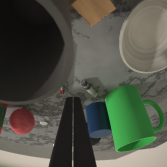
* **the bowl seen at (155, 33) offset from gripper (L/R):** 11.7cm right
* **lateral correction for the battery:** Right
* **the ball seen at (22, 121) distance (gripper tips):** 15.1cm
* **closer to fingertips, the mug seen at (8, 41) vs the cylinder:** The mug
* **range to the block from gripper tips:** 9.7cm
